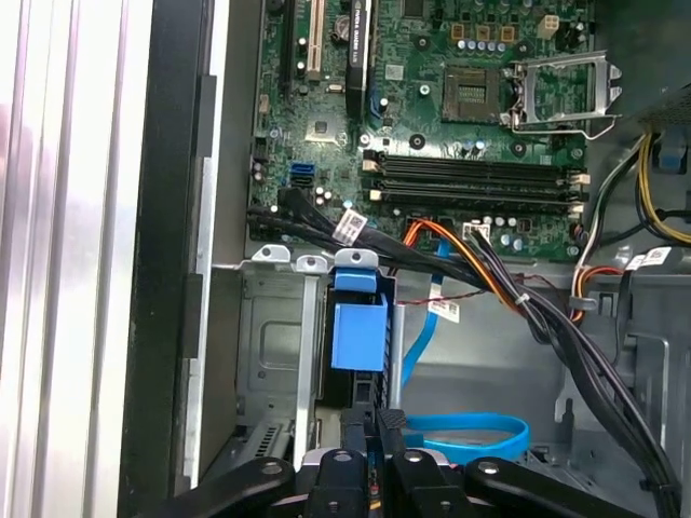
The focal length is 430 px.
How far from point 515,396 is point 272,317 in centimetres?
19.5

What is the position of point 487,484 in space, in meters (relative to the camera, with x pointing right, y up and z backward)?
(0.035, -0.053, -0.102)

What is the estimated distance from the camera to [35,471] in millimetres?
328

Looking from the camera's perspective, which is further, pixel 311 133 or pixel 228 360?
pixel 311 133

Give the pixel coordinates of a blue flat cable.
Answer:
[499, 446]

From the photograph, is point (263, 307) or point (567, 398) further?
point (263, 307)

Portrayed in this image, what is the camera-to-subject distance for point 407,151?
31.5 cm

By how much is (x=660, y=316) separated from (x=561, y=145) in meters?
0.138

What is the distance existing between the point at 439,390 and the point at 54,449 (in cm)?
30.1

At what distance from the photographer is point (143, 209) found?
0.155 metres

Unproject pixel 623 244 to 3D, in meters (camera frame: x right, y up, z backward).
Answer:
(0.212, 0.015, -0.321)

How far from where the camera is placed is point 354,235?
0.244 m

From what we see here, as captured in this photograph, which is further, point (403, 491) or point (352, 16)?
point (352, 16)

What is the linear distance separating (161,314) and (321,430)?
0.079m

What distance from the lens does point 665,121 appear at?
28.0 cm

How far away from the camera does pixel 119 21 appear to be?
33.8 cm

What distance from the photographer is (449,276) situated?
261mm

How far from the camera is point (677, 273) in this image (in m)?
0.227
